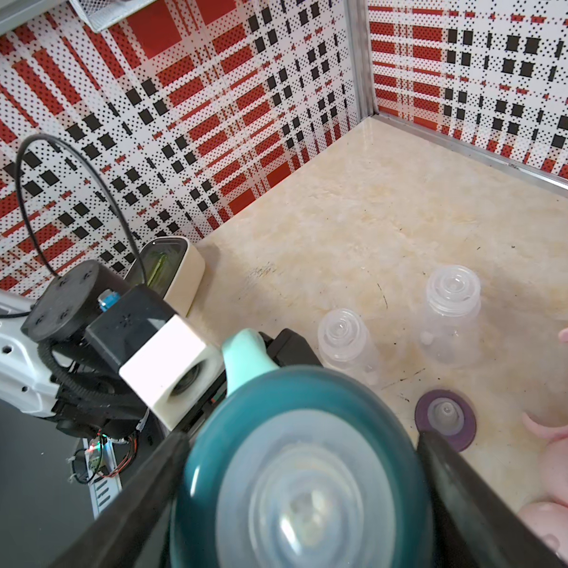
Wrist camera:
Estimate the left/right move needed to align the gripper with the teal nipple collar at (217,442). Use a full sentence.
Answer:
Measured left/right from the fingertips, the teal nipple collar at (217,442) sits 0.021 m to the left.
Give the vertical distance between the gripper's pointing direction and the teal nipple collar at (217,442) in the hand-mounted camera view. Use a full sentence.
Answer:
In the gripper frame, the teal nipple collar at (217,442)'s up/down displacement from the approach line is 0.020 m up.
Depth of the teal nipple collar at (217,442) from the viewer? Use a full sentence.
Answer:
From the viewpoint of this photo, the teal nipple collar at (217,442) is 0.078 m away.
